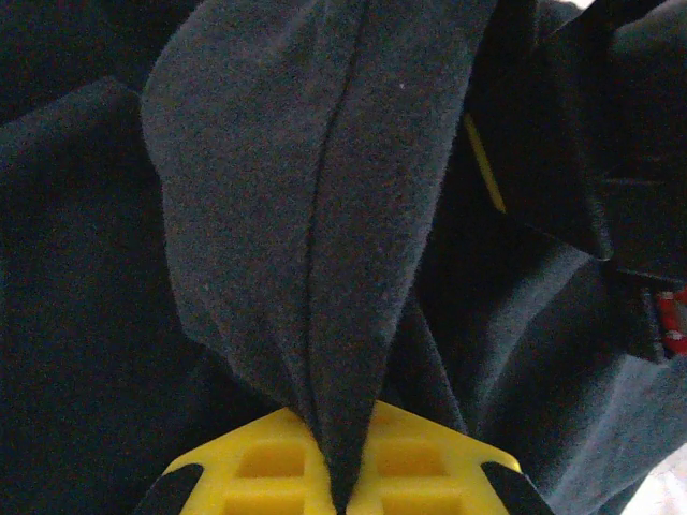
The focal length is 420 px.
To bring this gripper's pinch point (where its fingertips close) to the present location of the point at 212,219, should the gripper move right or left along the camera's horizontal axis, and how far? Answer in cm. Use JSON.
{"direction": "left", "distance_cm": 2.3}

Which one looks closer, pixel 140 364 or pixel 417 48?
pixel 417 48

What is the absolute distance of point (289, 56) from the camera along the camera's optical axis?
6.7 cm

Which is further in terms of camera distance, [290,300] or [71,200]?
[71,200]

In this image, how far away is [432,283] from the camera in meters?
0.145

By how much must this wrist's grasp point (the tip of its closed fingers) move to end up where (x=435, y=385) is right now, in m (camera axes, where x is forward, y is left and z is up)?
(0.008, -0.023, 0.005)

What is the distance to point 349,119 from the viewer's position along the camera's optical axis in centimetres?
5.7

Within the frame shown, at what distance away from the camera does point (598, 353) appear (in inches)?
6.05

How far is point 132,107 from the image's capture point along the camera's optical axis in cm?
12.6

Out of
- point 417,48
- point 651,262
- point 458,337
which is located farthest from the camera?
point 458,337

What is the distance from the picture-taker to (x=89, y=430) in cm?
11.7

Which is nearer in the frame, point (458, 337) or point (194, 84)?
point (194, 84)

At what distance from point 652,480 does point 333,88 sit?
28.6 centimetres

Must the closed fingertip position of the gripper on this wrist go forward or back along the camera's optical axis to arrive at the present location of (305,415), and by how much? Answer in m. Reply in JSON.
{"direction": "back", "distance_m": 0.027}

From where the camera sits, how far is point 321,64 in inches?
2.41

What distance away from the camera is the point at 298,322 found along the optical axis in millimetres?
63

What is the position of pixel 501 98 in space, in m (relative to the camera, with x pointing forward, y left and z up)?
(0.105, -0.041, 0.040)

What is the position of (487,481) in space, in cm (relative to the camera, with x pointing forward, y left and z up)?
(5.8, -2.1, -3.1)

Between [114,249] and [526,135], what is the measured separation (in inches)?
4.69

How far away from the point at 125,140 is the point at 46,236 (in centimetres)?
3.6

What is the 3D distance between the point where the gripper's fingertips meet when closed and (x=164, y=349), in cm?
6.5

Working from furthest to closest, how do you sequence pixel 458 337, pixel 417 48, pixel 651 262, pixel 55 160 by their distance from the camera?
pixel 458 337
pixel 55 160
pixel 651 262
pixel 417 48

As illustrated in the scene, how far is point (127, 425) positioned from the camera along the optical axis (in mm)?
120

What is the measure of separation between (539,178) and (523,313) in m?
0.052

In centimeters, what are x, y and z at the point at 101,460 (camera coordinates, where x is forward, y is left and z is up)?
(11.6, 6.6, -5.6)

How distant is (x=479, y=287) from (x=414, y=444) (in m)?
0.081

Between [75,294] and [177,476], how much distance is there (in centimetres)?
8.1
